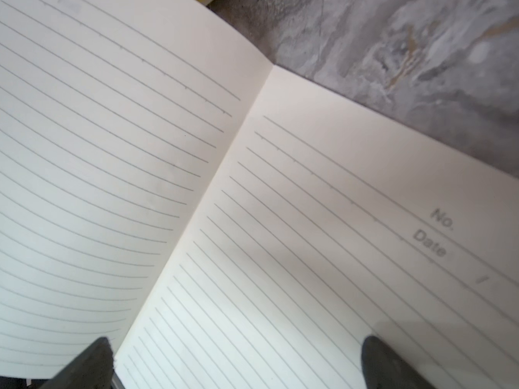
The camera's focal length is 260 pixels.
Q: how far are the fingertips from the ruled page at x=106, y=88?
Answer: Distance is 4.6 in.
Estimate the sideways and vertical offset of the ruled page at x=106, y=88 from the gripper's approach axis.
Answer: It's 2.3 in to the left and 3.2 in up in the gripper's frame.
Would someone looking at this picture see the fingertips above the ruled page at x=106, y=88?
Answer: No.
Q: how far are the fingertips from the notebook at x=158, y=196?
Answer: Distance is 3.2 in.
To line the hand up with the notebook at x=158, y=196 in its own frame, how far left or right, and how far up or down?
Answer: The sideways and vertical offset from the gripper's axis to the notebook at x=158, y=196 is 1.7 in to the left and 1.2 in up.
